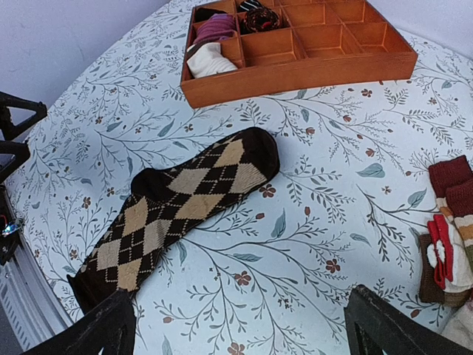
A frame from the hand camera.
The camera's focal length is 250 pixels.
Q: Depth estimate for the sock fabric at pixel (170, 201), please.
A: 10.9 inches
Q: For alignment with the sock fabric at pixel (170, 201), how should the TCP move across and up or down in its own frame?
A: left by 3.0 inches; down by 2.2 inches
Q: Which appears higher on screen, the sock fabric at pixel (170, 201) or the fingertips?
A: the sock fabric at pixel (170, 201)
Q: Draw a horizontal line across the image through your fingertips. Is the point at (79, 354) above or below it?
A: below
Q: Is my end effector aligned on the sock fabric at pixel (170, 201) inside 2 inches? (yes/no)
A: no
